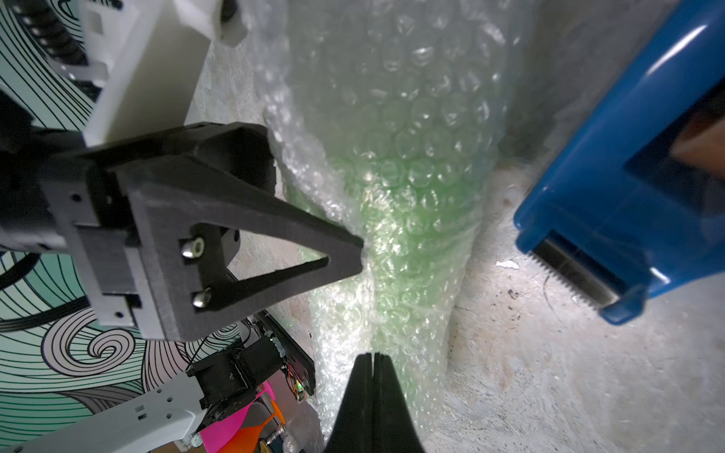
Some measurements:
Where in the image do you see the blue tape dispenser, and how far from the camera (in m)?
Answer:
(628, 176), 0.072 m
